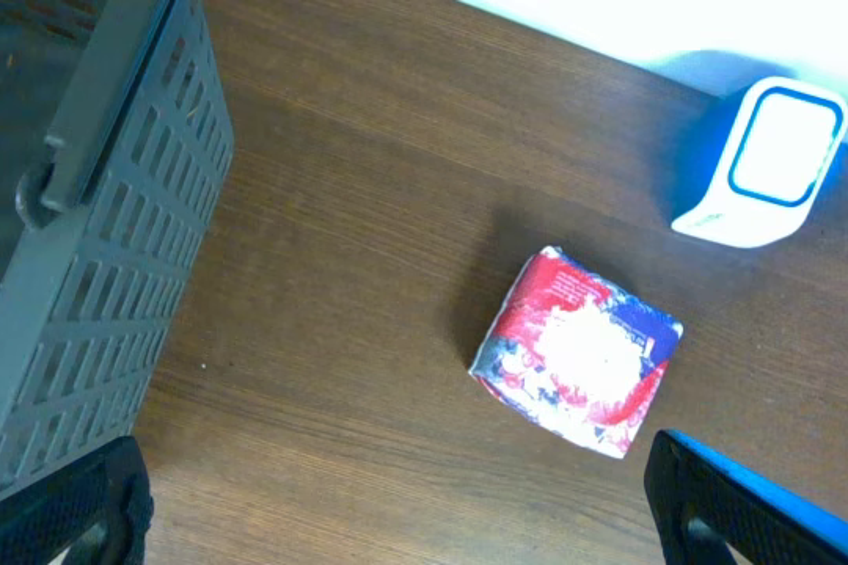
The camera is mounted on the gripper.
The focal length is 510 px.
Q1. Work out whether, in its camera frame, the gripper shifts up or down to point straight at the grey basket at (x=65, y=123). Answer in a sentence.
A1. Camera frame says up.

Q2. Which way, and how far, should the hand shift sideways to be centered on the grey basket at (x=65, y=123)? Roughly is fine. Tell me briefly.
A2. 112 mm to the left.

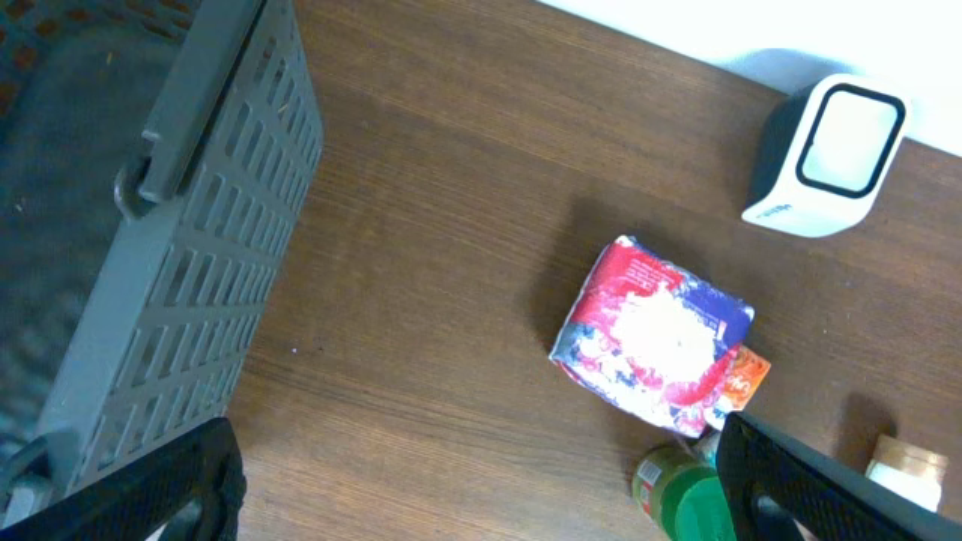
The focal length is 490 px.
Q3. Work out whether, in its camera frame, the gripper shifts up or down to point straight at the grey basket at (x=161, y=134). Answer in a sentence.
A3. Camera frame says up.

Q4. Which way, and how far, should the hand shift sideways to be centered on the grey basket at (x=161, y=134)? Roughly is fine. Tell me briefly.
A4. 118 mm to the left.

